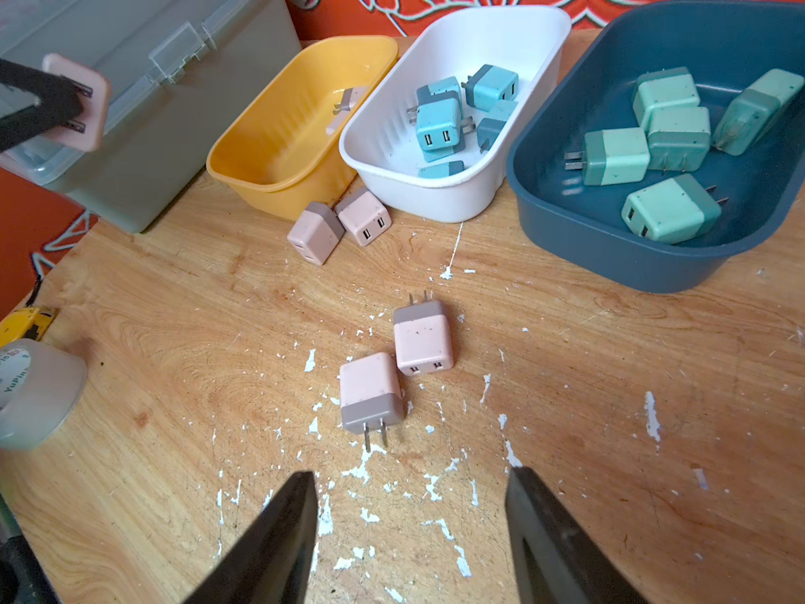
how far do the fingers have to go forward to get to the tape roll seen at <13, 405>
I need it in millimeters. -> Around 172 millimeters
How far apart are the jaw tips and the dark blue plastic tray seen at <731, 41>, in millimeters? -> Around 415 millimeters
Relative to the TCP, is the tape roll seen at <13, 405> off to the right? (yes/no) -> No
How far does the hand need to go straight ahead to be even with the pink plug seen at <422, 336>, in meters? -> Around 0.151 meters
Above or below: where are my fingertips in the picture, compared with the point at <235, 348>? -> Below
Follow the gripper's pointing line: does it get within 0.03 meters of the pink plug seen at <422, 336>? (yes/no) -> No
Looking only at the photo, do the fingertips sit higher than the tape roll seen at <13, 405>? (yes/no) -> No
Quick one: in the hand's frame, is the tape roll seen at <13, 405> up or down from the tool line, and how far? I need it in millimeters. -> Down: 139 millimeters
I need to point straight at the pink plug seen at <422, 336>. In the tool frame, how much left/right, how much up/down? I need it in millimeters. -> Right: 7 millimeters / down: 51 millimeters
